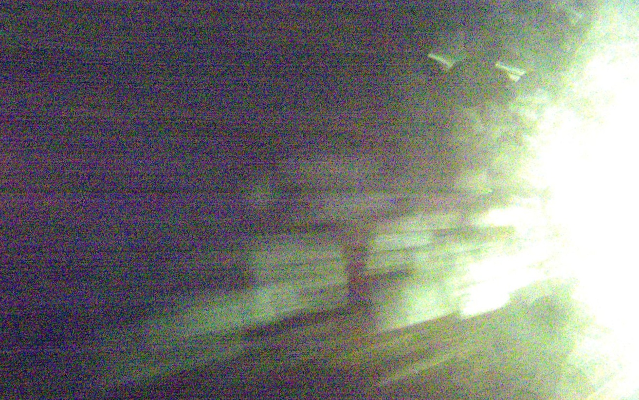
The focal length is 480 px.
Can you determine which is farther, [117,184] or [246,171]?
[246,171]

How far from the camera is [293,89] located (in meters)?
4.21

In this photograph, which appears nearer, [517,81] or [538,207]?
[538,207]

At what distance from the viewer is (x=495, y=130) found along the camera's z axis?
6.79 meters

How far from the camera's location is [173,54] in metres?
3.39

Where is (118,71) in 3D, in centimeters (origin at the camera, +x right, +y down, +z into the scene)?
(-132, -81, 308)

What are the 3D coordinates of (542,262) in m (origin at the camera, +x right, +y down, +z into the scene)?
(3.03, 0.82, 6.73)

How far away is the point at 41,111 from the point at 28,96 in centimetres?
11

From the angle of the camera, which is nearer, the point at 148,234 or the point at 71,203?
the point at 71,203

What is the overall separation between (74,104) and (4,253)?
1.01m

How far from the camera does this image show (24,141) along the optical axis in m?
2.65

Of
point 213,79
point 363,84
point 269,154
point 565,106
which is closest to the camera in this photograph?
point 213,79

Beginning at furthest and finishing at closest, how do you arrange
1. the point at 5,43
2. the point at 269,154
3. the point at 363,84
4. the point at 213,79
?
the point at 363,84
the point at 269,154
the point at 213,79
the point at 5,43

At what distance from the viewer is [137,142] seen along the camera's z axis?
10.3 feet

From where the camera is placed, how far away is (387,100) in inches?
199

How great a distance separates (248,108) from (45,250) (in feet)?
5.99

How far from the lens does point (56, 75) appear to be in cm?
294

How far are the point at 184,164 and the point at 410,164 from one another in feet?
8.57

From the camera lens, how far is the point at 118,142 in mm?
3038

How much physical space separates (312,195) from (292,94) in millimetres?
870

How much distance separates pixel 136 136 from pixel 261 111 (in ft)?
3.61

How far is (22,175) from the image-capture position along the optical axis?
2.62 metres

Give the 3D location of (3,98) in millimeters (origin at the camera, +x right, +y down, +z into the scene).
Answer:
(-1776, -548, 2622)
